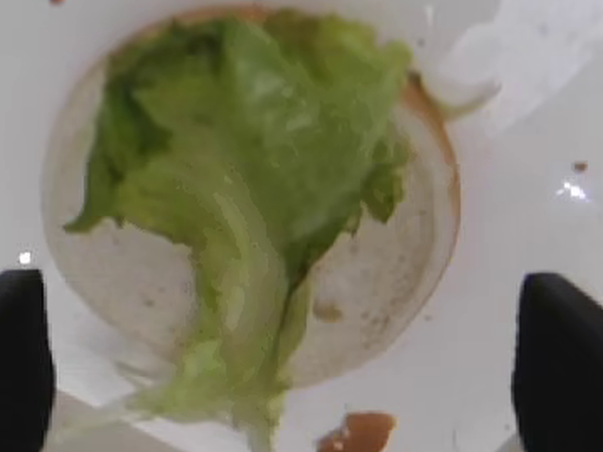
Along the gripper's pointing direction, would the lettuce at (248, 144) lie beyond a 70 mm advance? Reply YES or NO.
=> NO
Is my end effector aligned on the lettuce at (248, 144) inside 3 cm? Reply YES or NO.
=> YES
